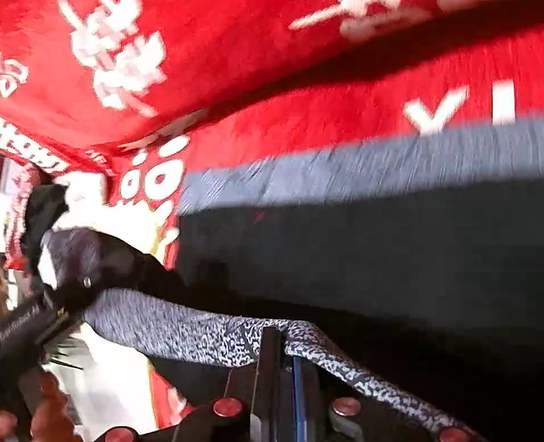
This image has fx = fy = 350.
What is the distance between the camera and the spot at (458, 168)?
~0.186 m.
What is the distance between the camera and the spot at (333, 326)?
~0.236 m.
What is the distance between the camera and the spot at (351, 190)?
~0.248 m.
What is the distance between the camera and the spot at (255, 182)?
~0.311 m.
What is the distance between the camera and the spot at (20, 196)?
~1.089 m.
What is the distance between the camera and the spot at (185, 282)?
~0.369 m.
